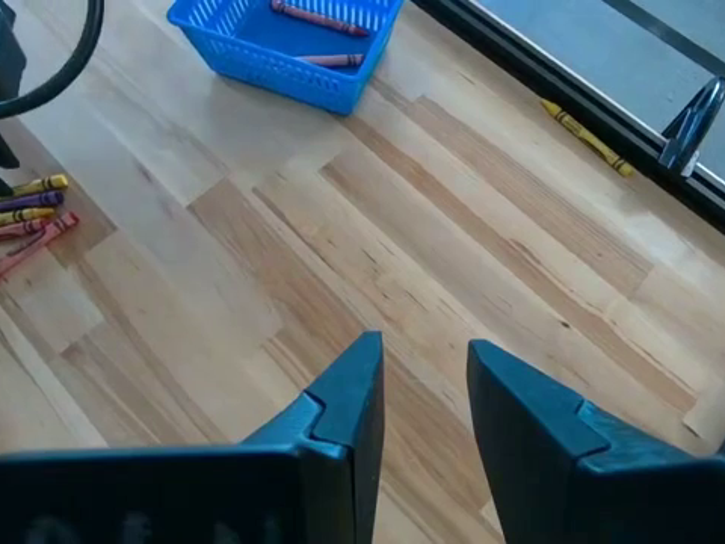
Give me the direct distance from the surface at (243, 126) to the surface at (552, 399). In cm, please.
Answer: 36.9 centimeters
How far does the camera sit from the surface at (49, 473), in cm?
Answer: 3.7 centimeters
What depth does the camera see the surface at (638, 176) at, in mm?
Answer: 375 millimeters
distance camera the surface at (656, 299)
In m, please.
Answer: 0.339 meters
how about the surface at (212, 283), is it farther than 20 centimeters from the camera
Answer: Yes
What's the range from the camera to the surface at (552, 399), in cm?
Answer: 7.4 centimeters
